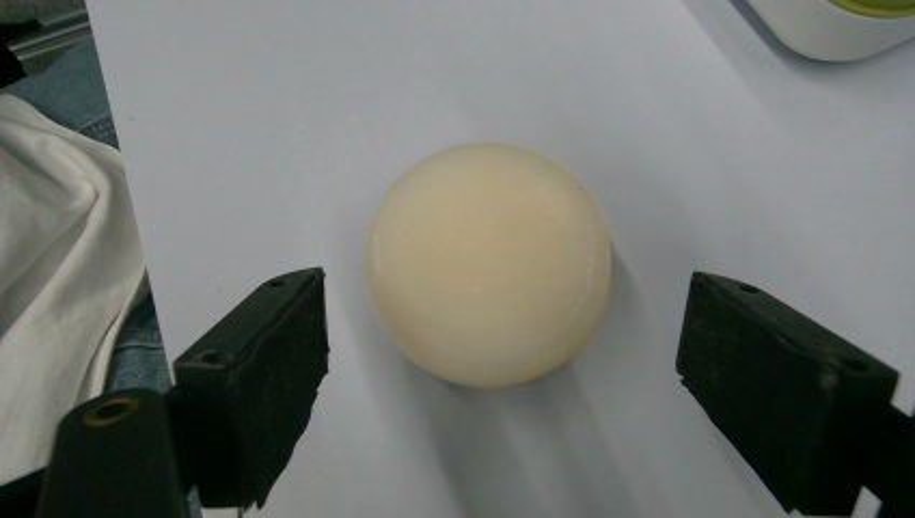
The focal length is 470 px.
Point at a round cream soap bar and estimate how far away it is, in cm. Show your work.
Position in the image: (488, 262)
Endpoints: (487, 143), (487, 387)
Span in the image = 387 − 143 = 244 px
True span ≈ 6.5 cm
Distance = focal length × true span ÷ span in the image = 470 × 6.5 ÷ 244 = 12.5 cm
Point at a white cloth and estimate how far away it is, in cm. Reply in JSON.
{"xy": [55, 270], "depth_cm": 24.5}
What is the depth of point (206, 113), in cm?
17.7
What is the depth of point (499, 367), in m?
0.112
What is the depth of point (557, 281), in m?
0.113
